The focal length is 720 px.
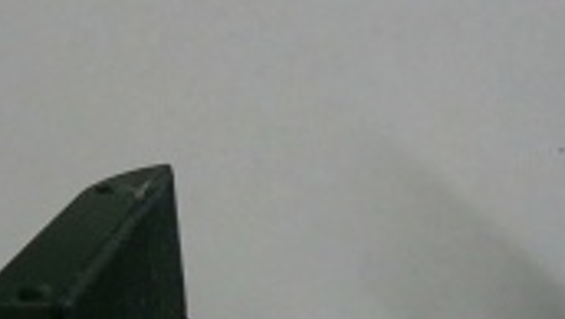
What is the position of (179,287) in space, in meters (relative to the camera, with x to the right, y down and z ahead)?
(-0.015, 0.019, 0.105)

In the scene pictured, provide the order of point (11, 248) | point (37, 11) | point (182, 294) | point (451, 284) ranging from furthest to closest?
point (37, 11), point (11, 248), point (451, 284), point (182, 294)

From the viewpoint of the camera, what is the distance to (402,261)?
0.146 metres

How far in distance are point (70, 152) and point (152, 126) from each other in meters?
0.024

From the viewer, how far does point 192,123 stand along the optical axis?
0.615ft

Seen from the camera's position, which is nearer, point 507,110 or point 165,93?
point 507,110

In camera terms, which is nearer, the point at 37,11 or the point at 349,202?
the point at 349,202

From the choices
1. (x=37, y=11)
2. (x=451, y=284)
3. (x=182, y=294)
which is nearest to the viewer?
(x=182, y=294)

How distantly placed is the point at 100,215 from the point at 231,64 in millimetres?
108

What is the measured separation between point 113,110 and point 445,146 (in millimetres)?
92

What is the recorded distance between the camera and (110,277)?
0.080m

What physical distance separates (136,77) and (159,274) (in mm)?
115

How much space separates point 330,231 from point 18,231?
0.084 m

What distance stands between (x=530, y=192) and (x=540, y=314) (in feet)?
0.087

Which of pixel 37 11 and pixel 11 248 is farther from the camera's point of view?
pixel 37 11

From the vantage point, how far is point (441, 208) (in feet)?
0.490

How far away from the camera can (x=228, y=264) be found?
162mm

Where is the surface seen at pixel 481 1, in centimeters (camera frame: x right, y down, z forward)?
(4.9, -3.8, 17.4)

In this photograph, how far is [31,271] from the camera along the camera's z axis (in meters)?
0.077

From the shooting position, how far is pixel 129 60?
20.8 centimetres

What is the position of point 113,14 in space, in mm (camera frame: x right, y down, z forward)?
(-48, -41, 220)

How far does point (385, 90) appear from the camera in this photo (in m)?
0.171

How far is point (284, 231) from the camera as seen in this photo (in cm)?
16.1
